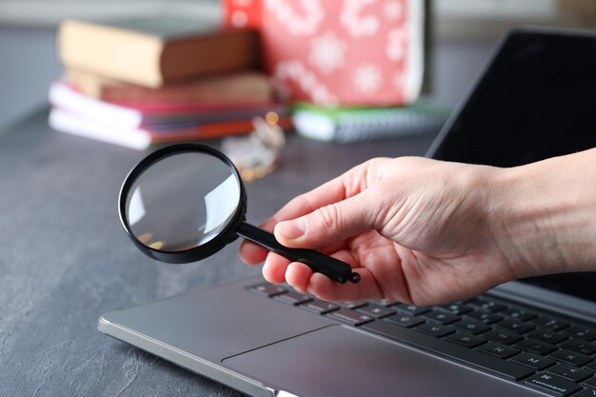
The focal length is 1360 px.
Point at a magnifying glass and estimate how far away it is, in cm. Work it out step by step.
Location: (200, 210)
Opposite edges: (126, 180), (358, 275)
Size in pixels = √((358 - 126)² + (275 - 180)²) = 251 px
Real size ≈ 13.4 cm
Distance = focal length × real size / size in pixels = 1360 × 13.4 / 251 = 72.6 cm
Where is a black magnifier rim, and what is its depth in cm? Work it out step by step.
Location: (195, 250)
Opposite edges: (146, 157), (216, 251)
Size in pixels = √((216 - 146)² + (251 - 157)²) = 117 px
Real size ≈ 6.1 cm
Distance = focal length × real size / size in pixels = 1360 × 6.1 / 117 = 70.9 cm
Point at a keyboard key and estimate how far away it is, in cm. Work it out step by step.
Location: (449, 349)
Opposite edges: (364, 325), (529, 374)
Size in pixels = √((529 - 364)² + (374 - 325)²) = 172 px
Real size ≈ 8.6 cm
Distance = focal length × real size / size in pixels = 1360 × 8.6 / 172 = 68.0 cm
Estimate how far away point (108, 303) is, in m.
0.78
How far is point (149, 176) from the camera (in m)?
0.74
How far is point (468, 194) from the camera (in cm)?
69.4
